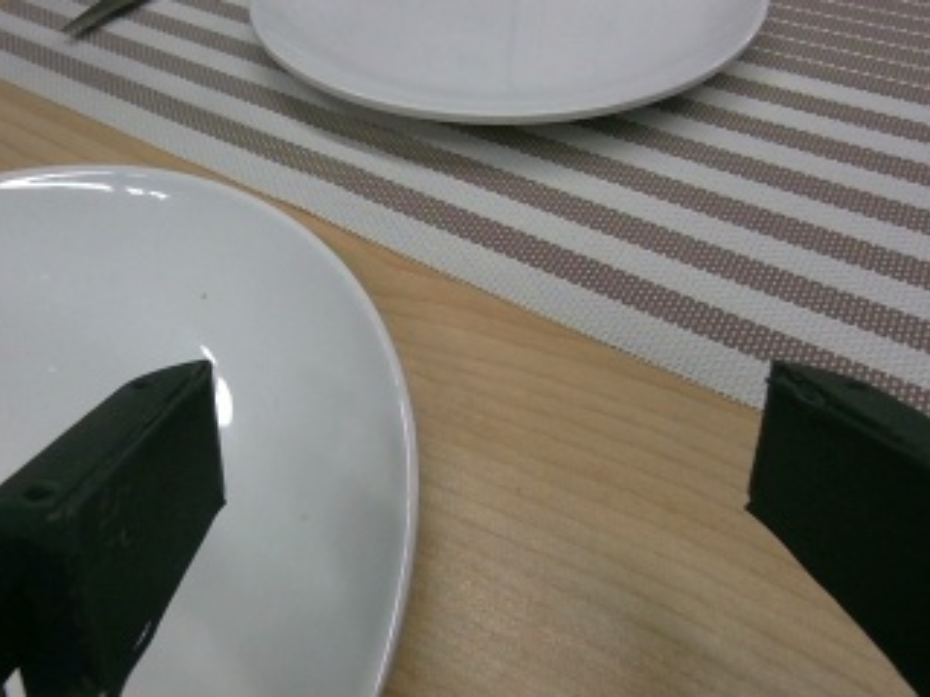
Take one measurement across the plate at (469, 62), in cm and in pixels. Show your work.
Real size ~ 14.9 cm
Edge pixels: (280, 62), (728, 62)
Size in pixels = 728 - 280 = 448 px
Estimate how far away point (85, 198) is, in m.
0.176
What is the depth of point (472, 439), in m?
0.149
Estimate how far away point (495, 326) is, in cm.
16.8
